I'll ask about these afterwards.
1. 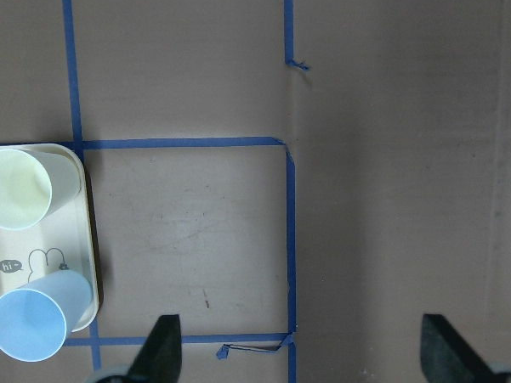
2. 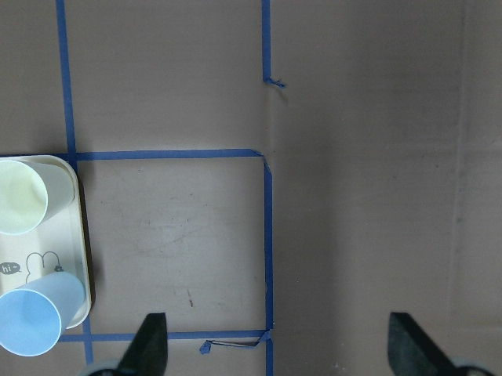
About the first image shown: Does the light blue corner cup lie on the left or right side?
left

